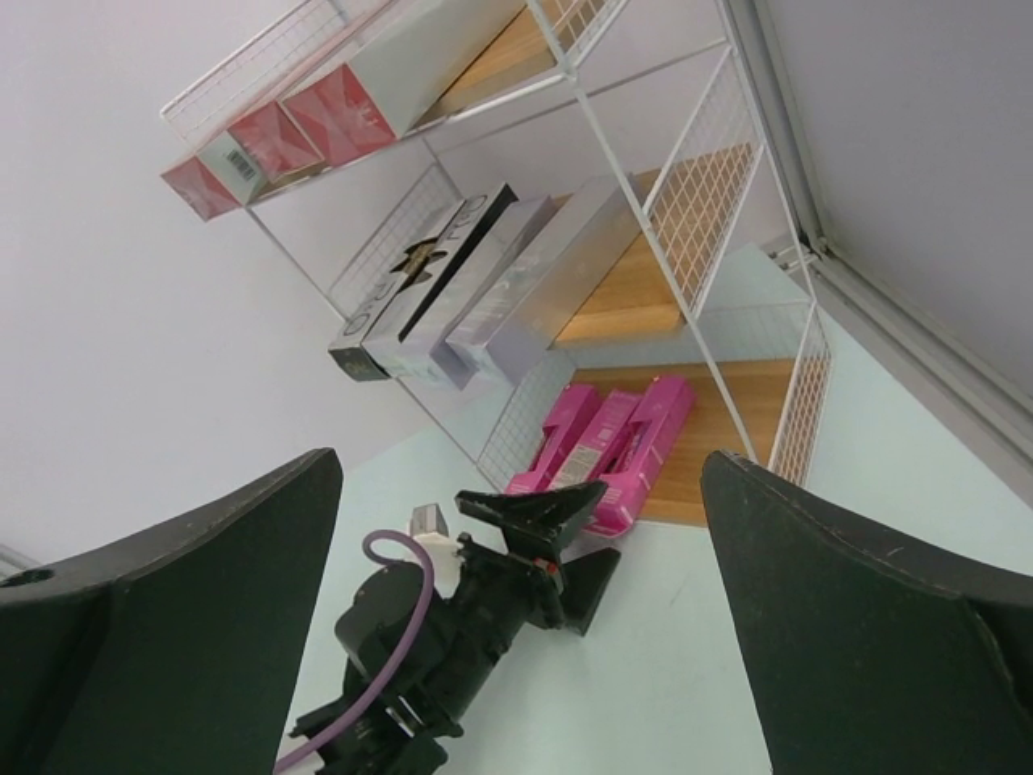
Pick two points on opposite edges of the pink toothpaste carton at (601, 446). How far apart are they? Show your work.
True span ≈ 4.2 cm
Endpoints: (583, 434), (617, 457)
Span in the image = √((617 − 583)² + (457 − 434)²) = 41 px
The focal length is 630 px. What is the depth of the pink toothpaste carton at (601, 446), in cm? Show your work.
Distance = focal length × true span / span in the image = 630 × 4.2 / 41 = 64.5 cm
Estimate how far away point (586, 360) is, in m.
0.779
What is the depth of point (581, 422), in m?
0.669
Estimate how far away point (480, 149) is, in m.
0.685
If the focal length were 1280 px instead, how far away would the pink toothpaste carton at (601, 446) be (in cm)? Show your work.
Distance = focal length × true span / span in the image = 1280 × 4.2 / 41 = 131.1 cm
